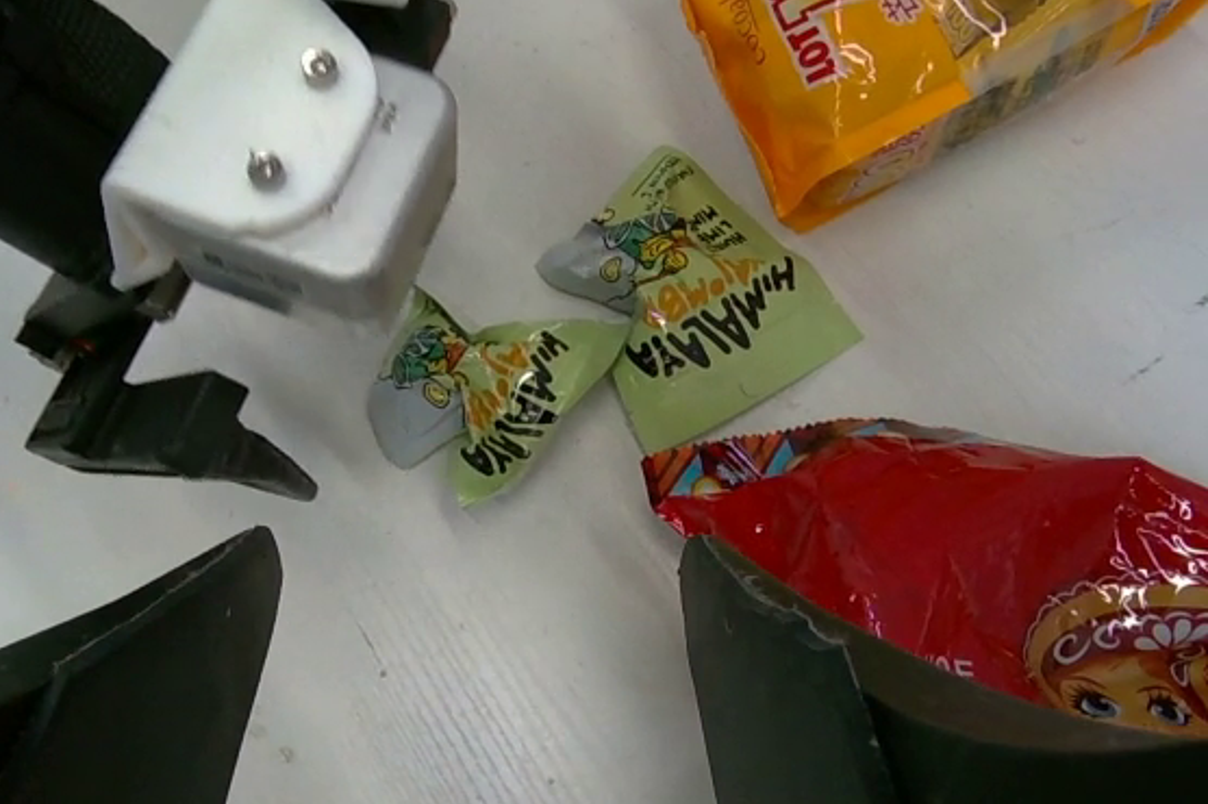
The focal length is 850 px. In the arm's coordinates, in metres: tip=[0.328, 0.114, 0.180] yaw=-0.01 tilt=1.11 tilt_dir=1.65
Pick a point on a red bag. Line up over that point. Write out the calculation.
Red bag: at (1041, 572)
Spot straight below the gripper: (579, 602)
Error right in the picture ≈ 0.125 m
Error up in the picture ≈ 0.002 m
Picture right, in the arm's axes = (cos(yaw), sin(yaw)) = (cos(-0.01), sin(-0.01)) = (1.000, -0.010)
Picture up, in the arm's axes = (-sin(yaw), cos(yaw)) = (0.010, 1.000)
Move = error right × picture right + error up × picture up = 0.125 × (1.000, -0.010) + 0.002 × (0.010, 1.000) = (0.125, 0.001) m
Target = tip + move = (0.328, 0.114) + (0.125, 0.001) = (0.453, 0.115) m
Length of the move = √(0.125² + 0.001²) = 0.125 m
Lined up to begin with (within 0.02 m)? 0.125 ≥ 0.02, so no
